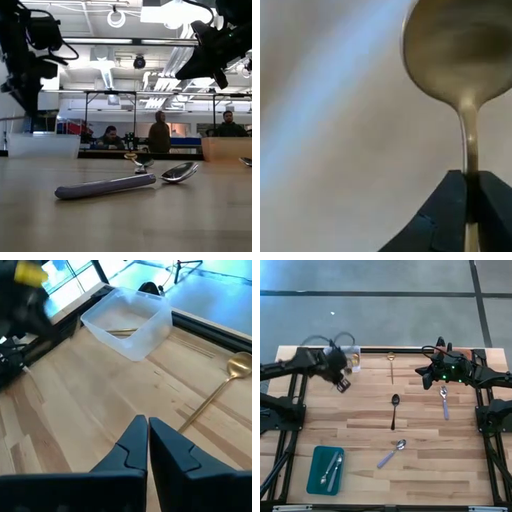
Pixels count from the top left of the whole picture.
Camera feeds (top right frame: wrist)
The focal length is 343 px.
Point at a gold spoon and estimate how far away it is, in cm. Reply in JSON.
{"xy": [473, 36], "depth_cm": 9.9}
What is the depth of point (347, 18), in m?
0.21
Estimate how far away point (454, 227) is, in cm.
6.8
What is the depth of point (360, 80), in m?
0.21
